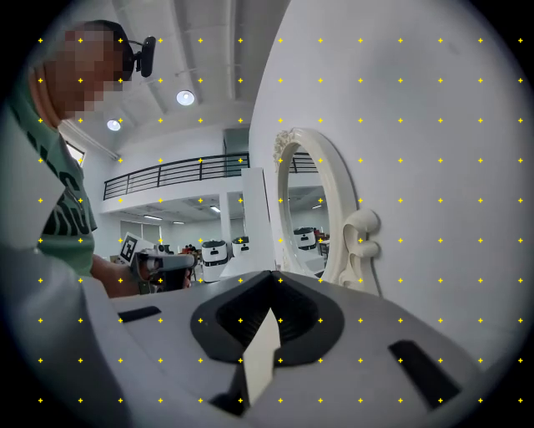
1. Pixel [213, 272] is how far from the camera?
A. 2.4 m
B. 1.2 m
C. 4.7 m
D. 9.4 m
A
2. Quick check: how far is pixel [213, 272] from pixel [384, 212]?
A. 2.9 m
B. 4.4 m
A
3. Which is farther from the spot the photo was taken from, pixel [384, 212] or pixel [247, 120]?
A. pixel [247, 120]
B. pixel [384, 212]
A
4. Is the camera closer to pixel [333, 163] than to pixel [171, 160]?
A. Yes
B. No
A
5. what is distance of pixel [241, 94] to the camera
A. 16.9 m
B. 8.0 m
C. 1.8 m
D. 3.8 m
D
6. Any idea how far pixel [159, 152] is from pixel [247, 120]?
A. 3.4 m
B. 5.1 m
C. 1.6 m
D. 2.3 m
A
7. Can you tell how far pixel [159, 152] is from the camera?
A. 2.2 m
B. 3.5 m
B
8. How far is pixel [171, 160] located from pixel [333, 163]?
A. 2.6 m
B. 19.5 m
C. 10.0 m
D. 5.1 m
D
